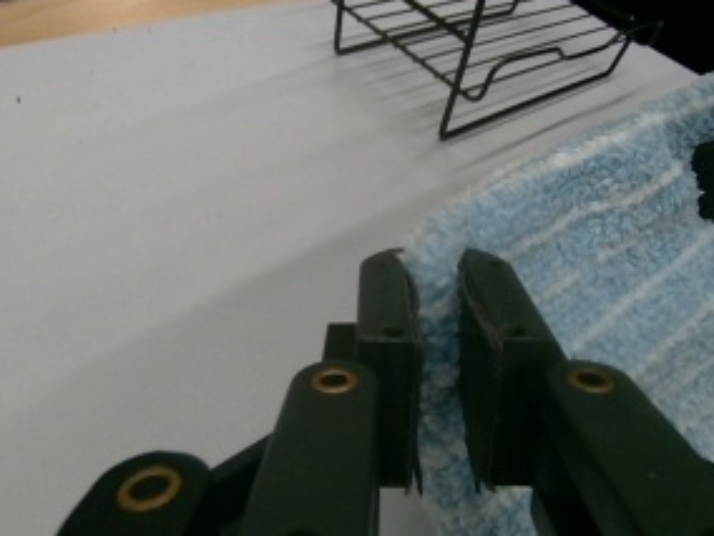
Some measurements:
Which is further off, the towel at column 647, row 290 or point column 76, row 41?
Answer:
point column 76, row 41
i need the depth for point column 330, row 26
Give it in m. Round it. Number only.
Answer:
0.40
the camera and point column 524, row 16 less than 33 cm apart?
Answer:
no
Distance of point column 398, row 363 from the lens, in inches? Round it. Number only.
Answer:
3
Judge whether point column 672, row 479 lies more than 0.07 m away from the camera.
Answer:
no
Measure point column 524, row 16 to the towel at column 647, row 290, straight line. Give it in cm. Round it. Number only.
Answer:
40
